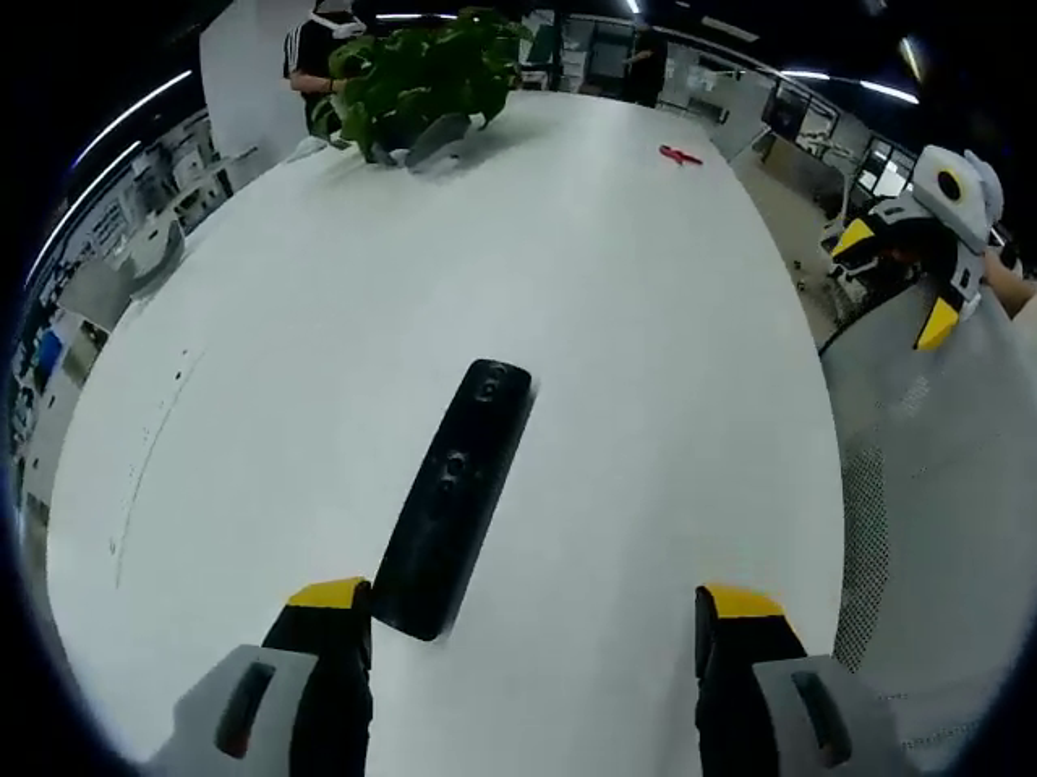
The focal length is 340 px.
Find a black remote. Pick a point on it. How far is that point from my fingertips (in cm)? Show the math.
Where the fingertips would meet: pixel (529, 549), depth ≈ 12.4 cm
Black remote: pixel (430, 557), depth ≈ 14.3 cm
Forward = object depth - fingertip depth = 14.3 - 12.4 = 1.9 cm
Right of the fingertips ≈ -4.6 cm
Down from the fingertips ≈ 1.4 cm
Distance = √(forward² + right² + down²) = √(1.9² + (-4.6)² + 1.4²) = 5.2 cm
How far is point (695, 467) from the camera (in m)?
0.183
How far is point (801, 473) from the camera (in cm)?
18.2
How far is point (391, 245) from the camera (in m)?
0.277
